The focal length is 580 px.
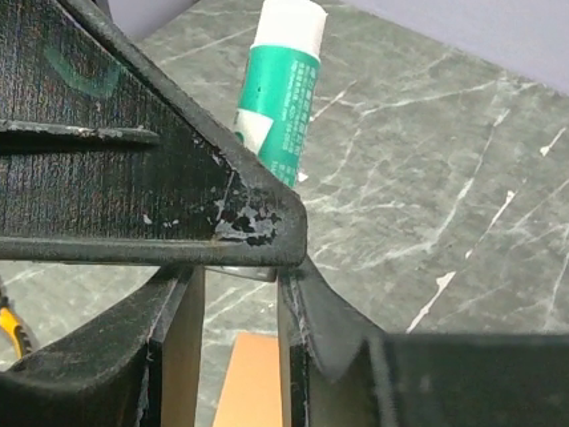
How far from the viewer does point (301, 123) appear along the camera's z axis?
148mm

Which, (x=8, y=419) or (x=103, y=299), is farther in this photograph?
(x=103, y=299)

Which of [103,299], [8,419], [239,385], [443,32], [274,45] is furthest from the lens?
[443,32]

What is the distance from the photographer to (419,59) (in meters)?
0.70

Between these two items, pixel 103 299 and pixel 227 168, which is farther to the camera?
pixel 103 299

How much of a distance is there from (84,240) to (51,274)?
0.49 meters

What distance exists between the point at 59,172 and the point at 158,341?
46 millimetres

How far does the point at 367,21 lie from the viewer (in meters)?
0.75

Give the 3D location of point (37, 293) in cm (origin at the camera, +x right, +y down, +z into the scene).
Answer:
(-23.6, 7.6, 54.8)

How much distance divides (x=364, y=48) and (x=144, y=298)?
66.6cm

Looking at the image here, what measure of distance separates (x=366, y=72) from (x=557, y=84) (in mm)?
216

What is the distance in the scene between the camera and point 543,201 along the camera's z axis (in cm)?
56.7

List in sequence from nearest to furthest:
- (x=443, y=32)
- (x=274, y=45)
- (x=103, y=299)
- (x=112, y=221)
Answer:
(x=112, y=221) → (x=274, y=45) → (x=103, y=299) → (x=443, y=32)

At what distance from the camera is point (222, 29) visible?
765 mm

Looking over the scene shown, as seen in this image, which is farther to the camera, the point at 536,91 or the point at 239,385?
the point at 536,91

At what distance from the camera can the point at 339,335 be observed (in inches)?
3.36

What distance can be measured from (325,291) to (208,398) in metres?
0.40

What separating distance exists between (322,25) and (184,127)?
0.06 metres

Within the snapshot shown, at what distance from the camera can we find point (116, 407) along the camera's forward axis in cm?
6.4

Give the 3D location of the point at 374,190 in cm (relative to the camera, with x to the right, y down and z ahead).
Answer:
(9.0, -2.3, 58.9)

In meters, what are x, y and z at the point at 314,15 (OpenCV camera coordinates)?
(0.008, -0.052, 0.150)

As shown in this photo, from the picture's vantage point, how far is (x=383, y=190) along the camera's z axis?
0.59 metres

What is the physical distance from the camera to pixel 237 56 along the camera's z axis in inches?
28.74
